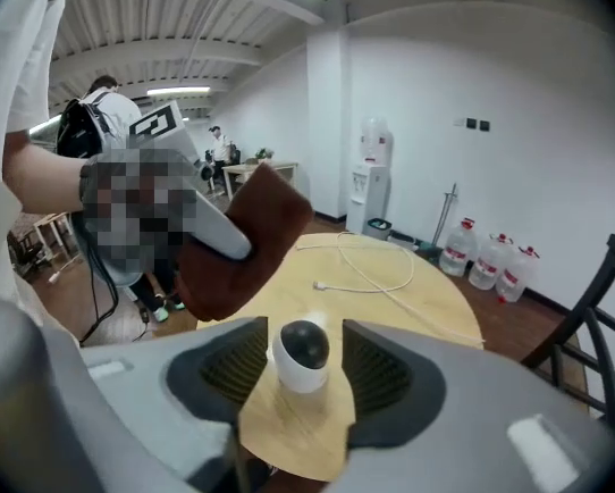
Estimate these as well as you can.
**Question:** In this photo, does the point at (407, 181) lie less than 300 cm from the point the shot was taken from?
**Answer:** Yes.

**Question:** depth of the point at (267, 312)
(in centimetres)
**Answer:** Roughly 30.5 cm.

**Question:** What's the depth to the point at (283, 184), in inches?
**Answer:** Roughly 4.6 in.

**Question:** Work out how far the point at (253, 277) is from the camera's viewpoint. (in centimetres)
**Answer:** Roughly 12.4 cm.

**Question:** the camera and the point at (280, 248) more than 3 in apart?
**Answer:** Yes.

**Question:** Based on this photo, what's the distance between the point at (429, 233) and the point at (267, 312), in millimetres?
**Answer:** Roughly 1933 mm.

